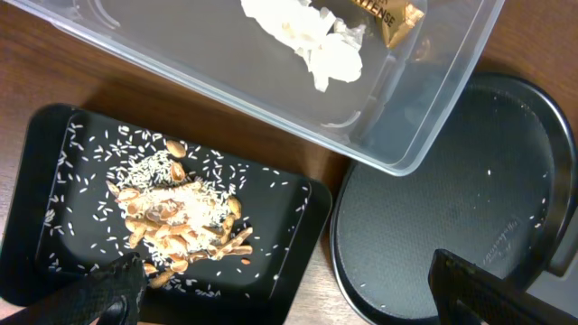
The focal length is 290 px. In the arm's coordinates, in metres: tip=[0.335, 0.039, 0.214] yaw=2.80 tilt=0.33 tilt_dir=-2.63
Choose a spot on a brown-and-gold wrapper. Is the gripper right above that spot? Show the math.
Brown-and-gold wrapper: at (398, 14)
Where the gripper would land: (242, 150)
Offset right in the image ≈ 0.149 m
Offset up in the image ≈ 0.135 m
Image right, in the arm's axes = (cos(yaw), sin(yaw)) = (cos(2.80), sin(2.80)) = (-0.942, 0.335)
Image up, in the arm's axes = (-sin(yaw), cos(yaw)) = (-0.335, -0.942)
Move = offset right · image right + offset up · image up = 0.149 · (-0.942, 0.335) + 0.135 · (-0.335, -0.942) = (-0.186, -0.077) m
Goal = tip + move = (0.335, 0.039) + (-0.186, -0.077) = (0.149, -0.038) m
Length of the move = √((-0.186)² + (-0.077)²) = 0.201 m
Lined up (within 0.02 m)? 0.201 ≥ 0.02, so no
